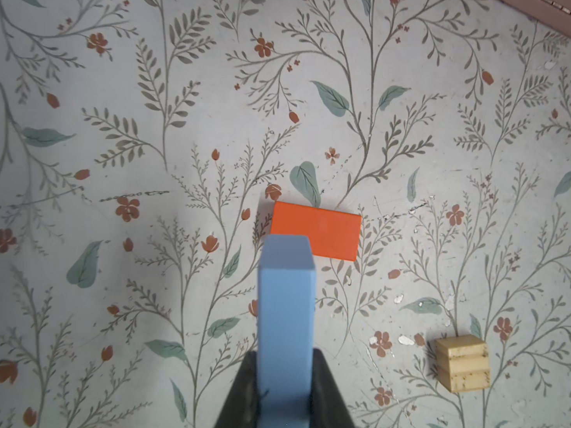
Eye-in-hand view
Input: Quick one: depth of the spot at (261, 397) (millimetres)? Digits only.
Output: 67
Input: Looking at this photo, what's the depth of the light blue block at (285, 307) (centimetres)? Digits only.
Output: 6.5
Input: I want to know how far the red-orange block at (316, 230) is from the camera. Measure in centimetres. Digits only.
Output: 17.4
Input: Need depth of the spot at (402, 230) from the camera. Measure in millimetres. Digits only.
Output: 194
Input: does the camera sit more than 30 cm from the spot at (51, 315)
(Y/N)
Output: N
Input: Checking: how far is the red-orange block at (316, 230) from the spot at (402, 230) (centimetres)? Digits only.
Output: 7.0
